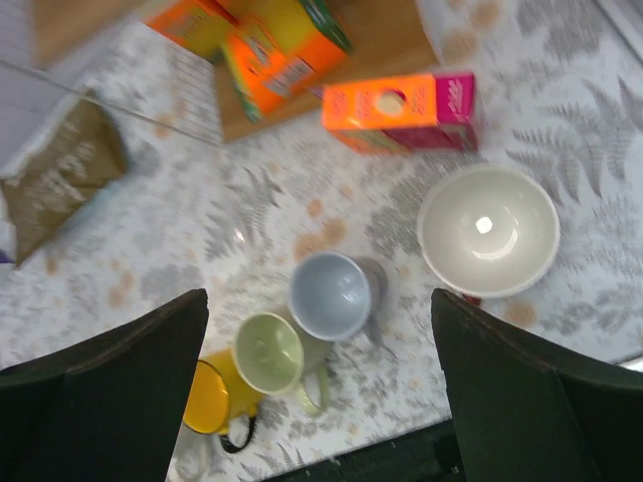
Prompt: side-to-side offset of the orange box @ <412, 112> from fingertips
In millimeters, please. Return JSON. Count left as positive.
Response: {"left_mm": -77}

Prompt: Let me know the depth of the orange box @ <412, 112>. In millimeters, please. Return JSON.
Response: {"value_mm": 334}

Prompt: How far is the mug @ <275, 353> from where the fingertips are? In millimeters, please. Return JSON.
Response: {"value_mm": 353}

